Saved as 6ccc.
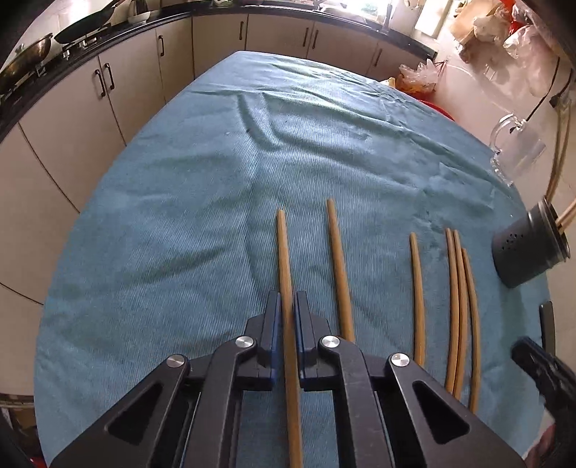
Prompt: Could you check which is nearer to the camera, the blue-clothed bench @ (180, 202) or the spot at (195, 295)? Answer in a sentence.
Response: Out of the blue-clothed bench @ (180, 202) and the spot at (195, 295), closest to the camera is the spot at (195, 295).

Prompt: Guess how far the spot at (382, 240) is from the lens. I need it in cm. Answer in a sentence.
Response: The distance from the camera to the spot at (382, 240) is 16.2 cm.

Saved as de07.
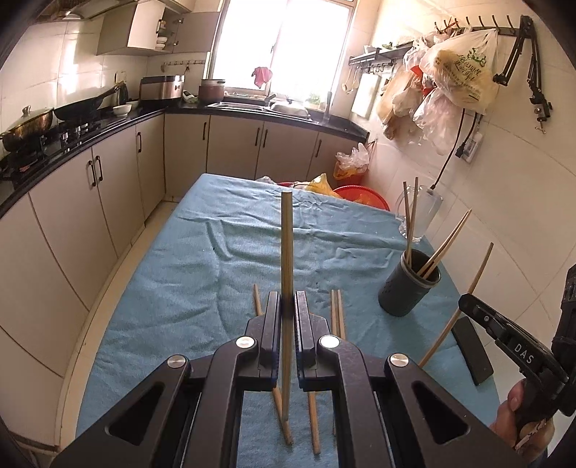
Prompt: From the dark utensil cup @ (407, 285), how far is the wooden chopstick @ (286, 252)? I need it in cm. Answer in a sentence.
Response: The dark utensil cup @ (407, 285) and the wooden chopstick @ (286, 252) sit about 27.6 cm from each other.

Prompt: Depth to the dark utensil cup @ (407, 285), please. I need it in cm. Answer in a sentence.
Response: The estimated depth of the dark utensil cup @ (407, 285) from the camera is 31.4 cm.

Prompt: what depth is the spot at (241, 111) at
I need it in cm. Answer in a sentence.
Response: From the lens, the spot at (241, 111) is about 128.7 cm away.

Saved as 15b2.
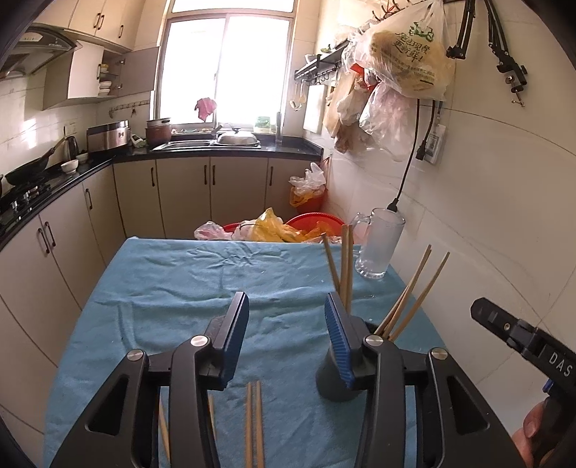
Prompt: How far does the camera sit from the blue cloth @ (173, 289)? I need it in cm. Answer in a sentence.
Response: The blue cloth @ (173, 289) is at a depth of 38.2 cm.

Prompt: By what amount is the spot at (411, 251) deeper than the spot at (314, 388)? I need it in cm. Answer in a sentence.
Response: Compared with the spot at (314, 388), the spot at (411, 251) is farther from the lens by 35.1 cm.

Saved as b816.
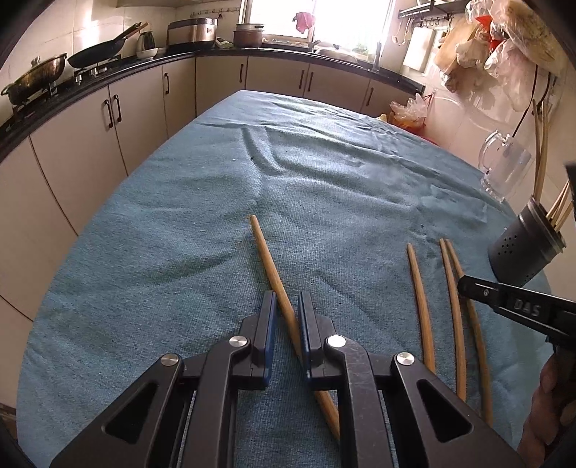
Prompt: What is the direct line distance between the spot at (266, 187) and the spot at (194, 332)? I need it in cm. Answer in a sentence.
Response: A string stretched from the spot at (266, 187) to the spot at (194, 332) would measure 13.5 cm.

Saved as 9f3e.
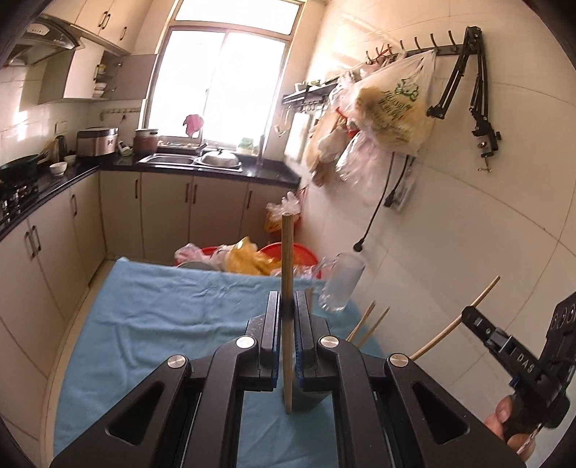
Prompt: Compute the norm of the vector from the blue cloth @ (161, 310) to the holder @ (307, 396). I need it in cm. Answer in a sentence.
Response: The 3D distance between the blue cloth @ (161, 310) and the holder @ (307, 396) comes to 35.9 cm.

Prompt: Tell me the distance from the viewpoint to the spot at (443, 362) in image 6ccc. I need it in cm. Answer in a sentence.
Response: The spot at (443, 362) in image 6ccc is at a depth of 11.9 cm.

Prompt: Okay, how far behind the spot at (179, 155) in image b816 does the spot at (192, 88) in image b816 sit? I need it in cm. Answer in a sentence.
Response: Relative to the spot at (179, 155) in image b816, the spot at (192, 88) in image b816 is further back by 92.1 cm.

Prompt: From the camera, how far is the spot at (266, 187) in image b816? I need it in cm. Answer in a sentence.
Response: The spot at (266, 187) in image b816 appears at a camera distance of 19.6 cm.

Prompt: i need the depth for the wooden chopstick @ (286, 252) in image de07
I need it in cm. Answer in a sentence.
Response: The scene depth at the wooden chopstick @ (286, 252) in image de07 is 13.0 cm.

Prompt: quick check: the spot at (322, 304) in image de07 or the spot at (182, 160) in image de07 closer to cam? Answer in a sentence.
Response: Comparing how far the spot at (322, 304) in image de07 and the spot at (182, 160) in image de07 are from the camera, the nearer is the spot at (322, 304) in image de07.

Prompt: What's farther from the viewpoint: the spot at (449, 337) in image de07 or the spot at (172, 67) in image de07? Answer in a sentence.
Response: Of the two, the spot at (449, 337) in image de07 and the spot at (172, 67) in image de07, the farther is the spot at (172, 67) in image de07.

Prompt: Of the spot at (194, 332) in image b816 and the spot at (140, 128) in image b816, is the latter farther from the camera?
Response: yep

